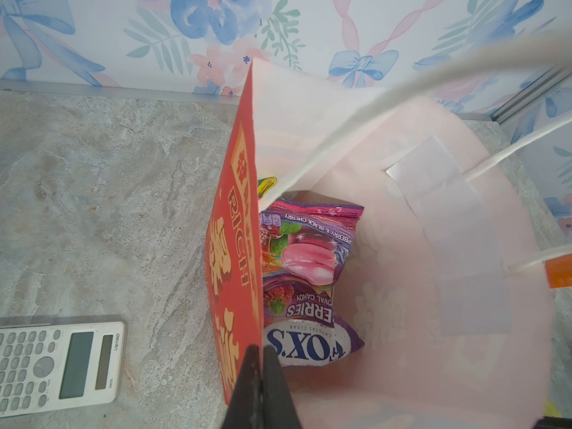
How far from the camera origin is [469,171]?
0.620ft

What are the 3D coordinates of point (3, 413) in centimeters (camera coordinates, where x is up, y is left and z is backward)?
(-18.4, 28.0, -20.6)

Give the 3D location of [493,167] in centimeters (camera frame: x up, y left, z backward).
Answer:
(3.2, -15.2, -19.5)

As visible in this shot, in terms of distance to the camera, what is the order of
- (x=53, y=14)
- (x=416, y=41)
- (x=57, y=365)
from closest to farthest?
(x=57, y=365), (x=53, y=14), (x=416, y=41)

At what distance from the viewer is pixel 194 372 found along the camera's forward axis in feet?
0.929

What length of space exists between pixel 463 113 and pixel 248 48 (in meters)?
0.630

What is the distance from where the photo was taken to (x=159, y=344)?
282 millimetres

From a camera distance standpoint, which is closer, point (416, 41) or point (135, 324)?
point (135, 324)

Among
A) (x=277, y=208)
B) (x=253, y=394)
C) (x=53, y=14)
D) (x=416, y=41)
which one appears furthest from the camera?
(x=416, y=41)

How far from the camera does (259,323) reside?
0.084 meters

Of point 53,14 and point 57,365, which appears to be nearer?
point 57,365

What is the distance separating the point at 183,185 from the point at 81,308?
201 mm

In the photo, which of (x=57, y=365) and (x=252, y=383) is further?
(x=57, y=365)

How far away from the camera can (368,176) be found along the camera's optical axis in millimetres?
233

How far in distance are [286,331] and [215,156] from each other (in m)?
0.306

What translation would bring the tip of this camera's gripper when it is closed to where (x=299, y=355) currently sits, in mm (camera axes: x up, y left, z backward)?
(-51, -19, -97)

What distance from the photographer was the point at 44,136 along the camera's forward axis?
0.330m

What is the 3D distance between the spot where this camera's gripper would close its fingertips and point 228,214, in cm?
6.5

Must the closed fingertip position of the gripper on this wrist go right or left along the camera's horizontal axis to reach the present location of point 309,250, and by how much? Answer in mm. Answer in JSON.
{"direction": "right", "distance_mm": 29}

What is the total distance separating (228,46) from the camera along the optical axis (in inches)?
16.13

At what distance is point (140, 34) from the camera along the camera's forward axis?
0.359 metres

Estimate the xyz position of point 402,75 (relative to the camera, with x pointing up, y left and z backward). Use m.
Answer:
(0.283, -0.250, -0.559)

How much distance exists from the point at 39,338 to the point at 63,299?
44 mm

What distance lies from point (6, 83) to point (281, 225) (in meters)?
0.515

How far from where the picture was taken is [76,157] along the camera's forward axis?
0.334m

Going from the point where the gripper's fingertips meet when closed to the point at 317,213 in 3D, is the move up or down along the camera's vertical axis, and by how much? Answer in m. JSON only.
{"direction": "up", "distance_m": 0.054}

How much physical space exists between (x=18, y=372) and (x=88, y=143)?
0.288 m
